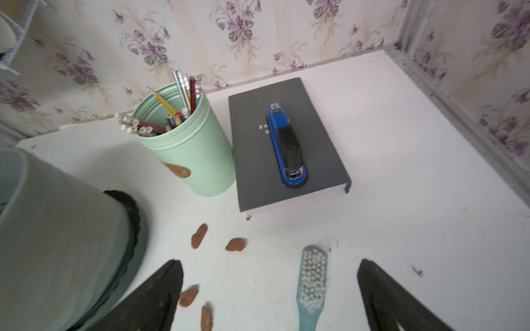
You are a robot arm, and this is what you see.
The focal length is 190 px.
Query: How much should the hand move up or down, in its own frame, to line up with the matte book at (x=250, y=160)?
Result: Down by 49 mm.
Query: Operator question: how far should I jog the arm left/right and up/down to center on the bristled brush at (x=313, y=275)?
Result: Right by 64 mm, then down by 150 mm.
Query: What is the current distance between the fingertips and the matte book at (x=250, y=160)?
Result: 233 mm.
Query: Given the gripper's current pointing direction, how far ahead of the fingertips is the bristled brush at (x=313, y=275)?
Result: 101 mm.
